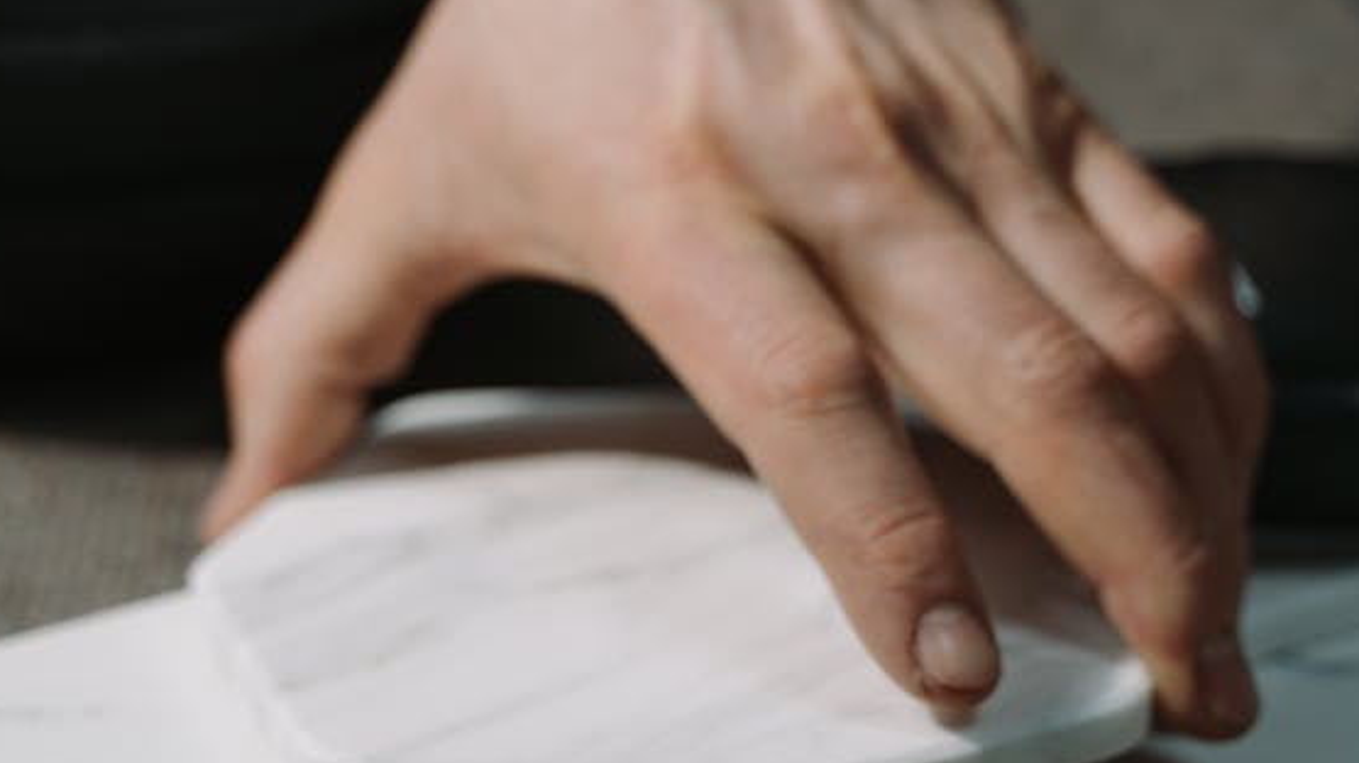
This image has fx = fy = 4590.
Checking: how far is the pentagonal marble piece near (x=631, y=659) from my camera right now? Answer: 80.3 cm
